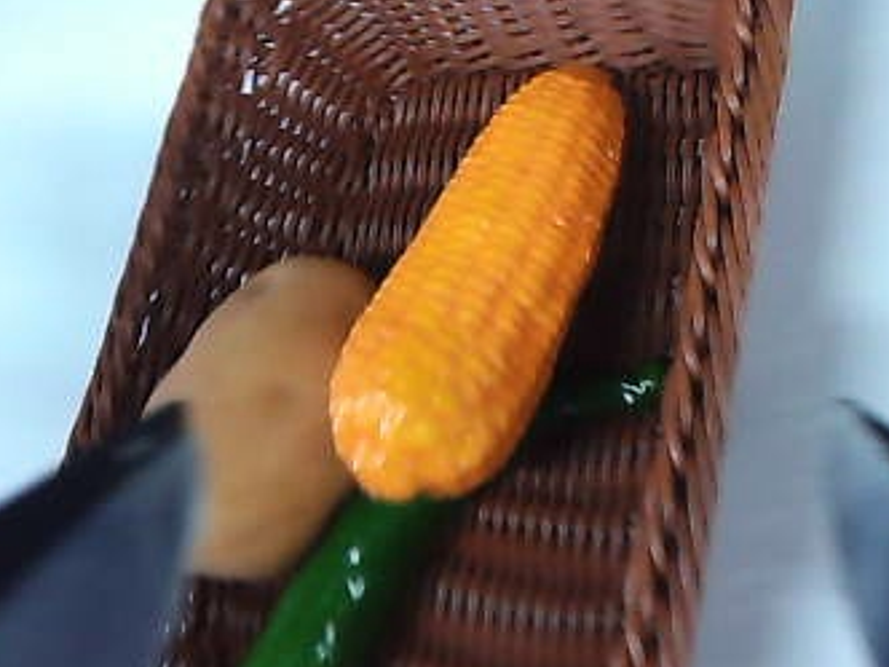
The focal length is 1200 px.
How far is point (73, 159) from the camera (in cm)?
50.6
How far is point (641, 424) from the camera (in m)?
0.327
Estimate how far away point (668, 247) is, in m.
0.341
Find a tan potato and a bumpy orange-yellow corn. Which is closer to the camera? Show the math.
Tan potato: pixel (253, 376), depth ≈ 31.9 cm
Bumpy orange-yellow corn: pixel (443, 376), depth ≈ 28.0 cm
Depths: 28.0 < 31.9
Closer to the camera: bumpy orange-yellow corn
